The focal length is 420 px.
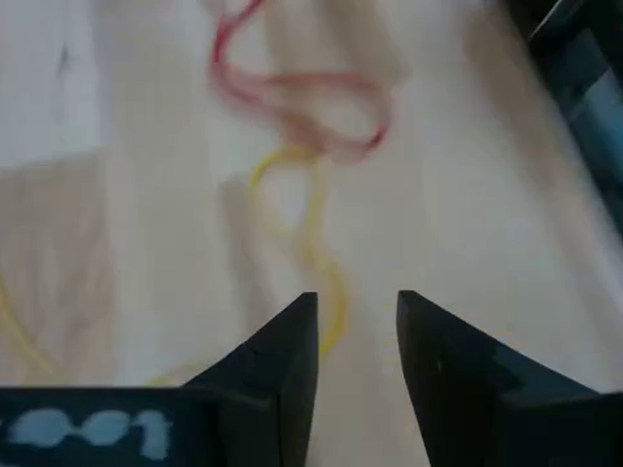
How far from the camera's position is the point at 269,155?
16.9 centimetres

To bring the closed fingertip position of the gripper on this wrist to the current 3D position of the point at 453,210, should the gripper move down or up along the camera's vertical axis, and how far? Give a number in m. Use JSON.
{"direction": "up", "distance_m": 0.029}

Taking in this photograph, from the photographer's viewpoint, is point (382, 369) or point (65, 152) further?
point (65, 152)

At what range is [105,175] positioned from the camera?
0.168 meters

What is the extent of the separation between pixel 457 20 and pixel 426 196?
90 mm

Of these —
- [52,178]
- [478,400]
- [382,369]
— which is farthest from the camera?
[52,178]

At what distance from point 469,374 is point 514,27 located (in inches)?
7.06

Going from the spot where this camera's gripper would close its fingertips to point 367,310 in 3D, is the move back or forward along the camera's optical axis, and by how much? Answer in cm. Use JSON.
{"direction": "forward", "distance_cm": 3.9}

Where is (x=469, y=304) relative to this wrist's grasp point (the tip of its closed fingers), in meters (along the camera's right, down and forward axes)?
(0.043, 0.005, 0.039)

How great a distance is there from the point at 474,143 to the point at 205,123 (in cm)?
11.0

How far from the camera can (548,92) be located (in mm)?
177

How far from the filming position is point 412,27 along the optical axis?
18.8 centimetres

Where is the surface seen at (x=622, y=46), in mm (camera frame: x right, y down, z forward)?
(111, -67, 145)

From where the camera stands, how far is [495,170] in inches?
6.47

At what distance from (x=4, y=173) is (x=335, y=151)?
5.19 inches

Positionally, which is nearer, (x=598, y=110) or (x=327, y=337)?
(x=327, y=337)

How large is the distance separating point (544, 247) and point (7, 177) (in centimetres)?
21.0

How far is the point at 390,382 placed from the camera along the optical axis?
0.460 ft

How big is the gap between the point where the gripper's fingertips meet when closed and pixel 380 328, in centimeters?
4.1

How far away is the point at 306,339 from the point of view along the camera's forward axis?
80 millimetres

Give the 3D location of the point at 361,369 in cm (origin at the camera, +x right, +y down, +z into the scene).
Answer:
(1.7, 4.6, 14.2)

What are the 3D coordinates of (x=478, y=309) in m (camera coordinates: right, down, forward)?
(0.059, 0.027, 0.147)

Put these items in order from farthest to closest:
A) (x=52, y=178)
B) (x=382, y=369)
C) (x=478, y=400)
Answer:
(x=52, y=178) > (x=382, y=369) > (x=478, y=400)

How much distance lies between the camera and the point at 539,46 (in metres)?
0.174

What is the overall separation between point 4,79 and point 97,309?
114mm

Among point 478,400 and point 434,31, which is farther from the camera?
point 434,31

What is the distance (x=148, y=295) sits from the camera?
0.499ft
